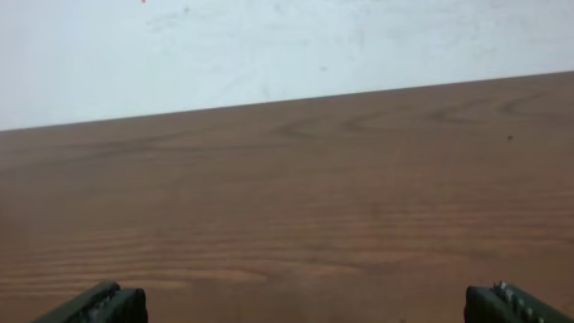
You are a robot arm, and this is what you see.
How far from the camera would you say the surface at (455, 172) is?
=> 0.408 m
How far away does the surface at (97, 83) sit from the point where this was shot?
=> 0.622 m
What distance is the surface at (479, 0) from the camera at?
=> 0.541 m
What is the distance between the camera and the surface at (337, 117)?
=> 0.552 m
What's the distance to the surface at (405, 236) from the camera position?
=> 0.342 m
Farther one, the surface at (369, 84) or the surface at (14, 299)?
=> the surface at (369, 84)
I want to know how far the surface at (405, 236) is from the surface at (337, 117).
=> 0.246 m
